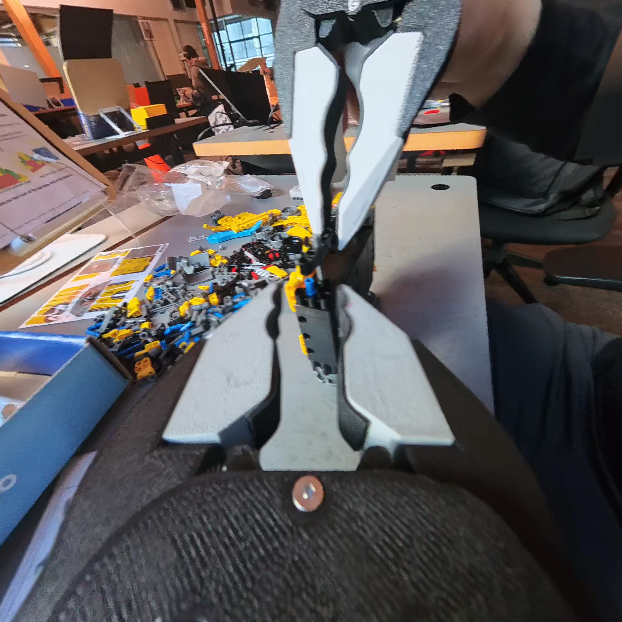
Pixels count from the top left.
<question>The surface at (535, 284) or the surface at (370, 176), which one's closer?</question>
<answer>the surface at (370, 176)</answer>
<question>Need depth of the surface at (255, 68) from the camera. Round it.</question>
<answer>283 centimetres</answer>
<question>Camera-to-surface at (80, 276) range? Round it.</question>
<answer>41 centimetres</answer>
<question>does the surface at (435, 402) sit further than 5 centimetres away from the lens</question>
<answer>yep</answer>
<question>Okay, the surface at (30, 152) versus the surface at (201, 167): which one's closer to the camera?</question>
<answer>the surface at (30, 152)</answer>
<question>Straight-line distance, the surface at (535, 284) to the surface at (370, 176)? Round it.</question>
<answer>154 centimetres</answer>
